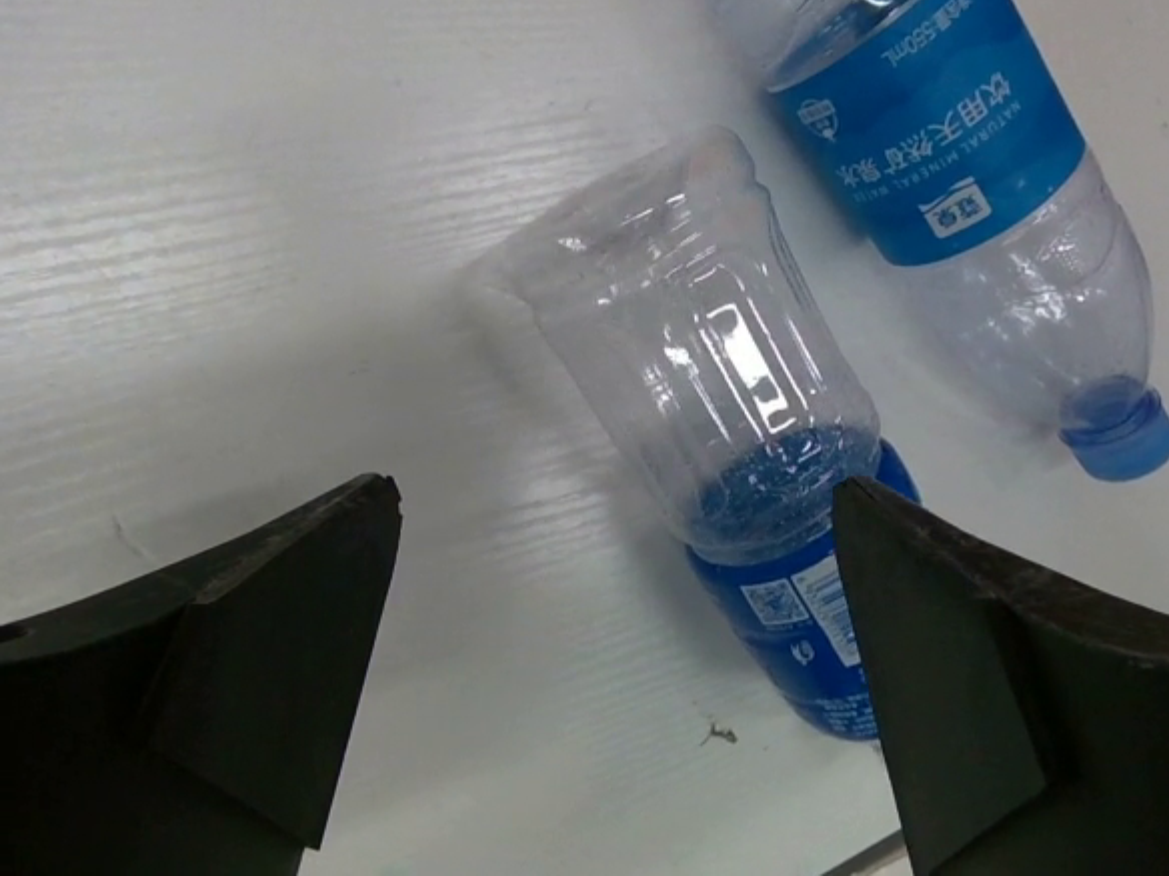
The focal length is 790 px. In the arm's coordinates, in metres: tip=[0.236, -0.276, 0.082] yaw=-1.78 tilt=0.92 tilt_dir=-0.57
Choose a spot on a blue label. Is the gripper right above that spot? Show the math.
Blue label: at (941, 131)
Spot straight below the gripper: (515, 454)
Offset right in the image ≈ 0.094 m
Offset up in the image ≈ 0.082 m
Image right, in the arm's axes = (cos(yaw), sin(yaw)) = (cos(-1.78), sin(-1.78)) = (-0.208, -0.978)
Image up, in the arm's axes = (-sin(yaw), cos(yaw)) = (0.978, -0.208)
Move = offset right × image right + offset up × image up = 0.094 × (-0.208, -0.978) + 0.082 × (0.978, -0.208) = (0.061, -0.109) m
Goal = tip + move = (0.236, -0.276) + (0.061, -0.109) = (0.297, -0.385) m
Distance to move = √(0.061² + (-0.109)²) = 0.125 m
Lined up (within 0.02 m)? 0.125 ≥ 0.02, so no
